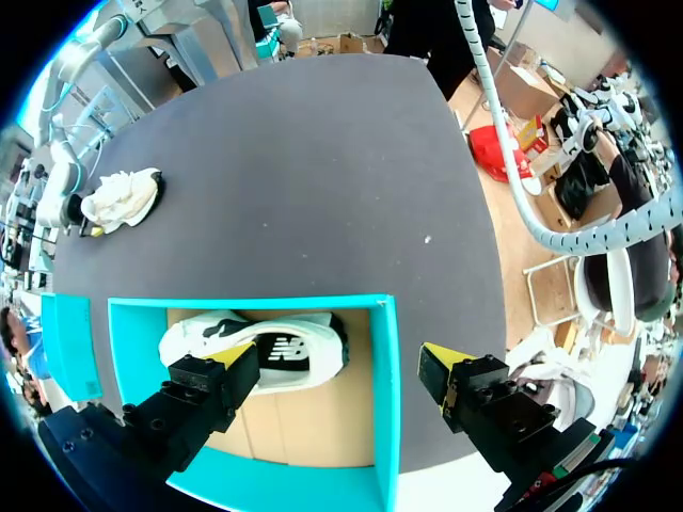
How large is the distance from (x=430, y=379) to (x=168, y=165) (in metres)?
0.60

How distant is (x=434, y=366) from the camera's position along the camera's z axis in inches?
3.31

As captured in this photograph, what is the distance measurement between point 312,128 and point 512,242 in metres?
1.34

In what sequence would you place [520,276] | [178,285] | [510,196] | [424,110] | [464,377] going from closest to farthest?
[464,377] → [178,285] → [424,110] → [520,276] → [510,196]

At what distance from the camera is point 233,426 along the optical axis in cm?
27.8

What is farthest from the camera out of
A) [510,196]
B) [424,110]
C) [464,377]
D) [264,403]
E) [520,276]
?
[510,196]

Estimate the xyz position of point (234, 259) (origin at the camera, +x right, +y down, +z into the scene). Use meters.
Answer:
(-0.169, -0.002, 0.334)

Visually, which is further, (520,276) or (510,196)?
(510,196)

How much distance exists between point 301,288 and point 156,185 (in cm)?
37.2

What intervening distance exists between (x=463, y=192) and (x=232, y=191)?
1.352 feet

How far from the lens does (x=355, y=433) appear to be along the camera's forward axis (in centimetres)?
27.6

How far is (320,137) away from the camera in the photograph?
1.221 feet

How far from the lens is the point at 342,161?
1.181 ft

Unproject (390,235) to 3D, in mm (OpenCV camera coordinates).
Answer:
(76, -39, 334)

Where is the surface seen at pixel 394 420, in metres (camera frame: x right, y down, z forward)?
(0.048, 0.140, 0.158)

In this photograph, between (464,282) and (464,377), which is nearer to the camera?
(464,377)

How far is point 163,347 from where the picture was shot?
243 millimetres

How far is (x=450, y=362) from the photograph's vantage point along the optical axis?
0.08m

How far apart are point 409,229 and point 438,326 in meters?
0.15

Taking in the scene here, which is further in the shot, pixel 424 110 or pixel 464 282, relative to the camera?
pixel 424 110

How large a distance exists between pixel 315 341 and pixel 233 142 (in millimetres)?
413

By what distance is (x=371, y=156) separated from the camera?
361 mm

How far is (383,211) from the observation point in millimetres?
341
